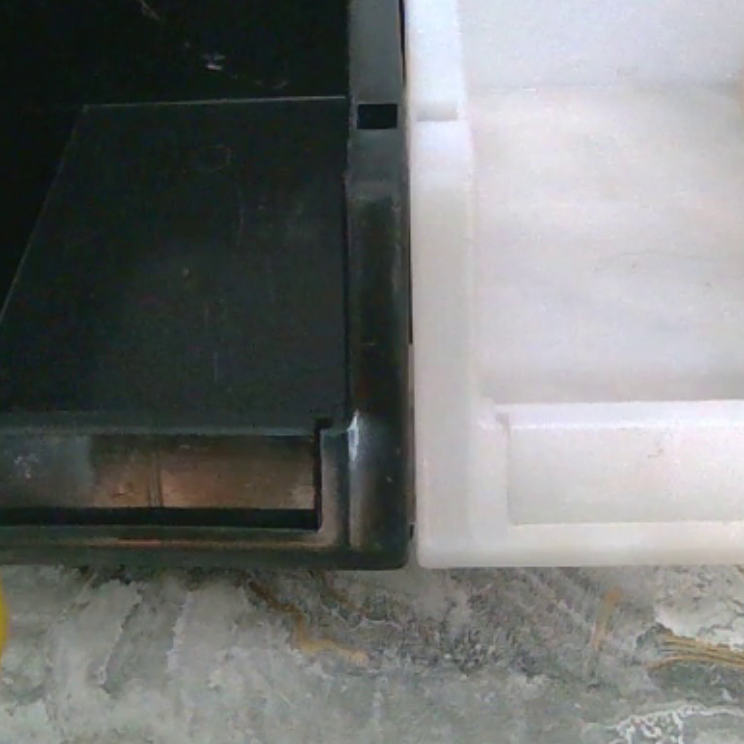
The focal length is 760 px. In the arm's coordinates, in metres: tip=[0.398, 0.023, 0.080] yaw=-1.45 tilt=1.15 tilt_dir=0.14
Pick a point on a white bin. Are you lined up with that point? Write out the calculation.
White bin: pixel (692, 68)
Going straight down, the gripper lands at: (391, 726)
Error right in the picture: about 0.104 m
Error up in the picture: about 0.194 m
Picture right, in the arm's axes = (cos(yaw), sin(yaw)) = (cos(-1.45), sin(-1.45)) = (0.121, -0.993)
Picture up, in the arm's axes = (-sin(yaw), cos(yaw)) = (0.993, 0.121)
Move = error right * picture right + error up * picture up = 0.104 * (0.121, -0.993) + 0.194 * (0.993, 0.121) = (0.205, -0.080) m
Target = tip + move = (0.398, 0.023) + (0.205, -0.080) = (0.603, -0.057) m
Length of the move = sqrt(0.205^2 + (-0.080)^2) = 0.220 m
Lined up (within 0.02 m)? 0.220 >= 0.02, so no
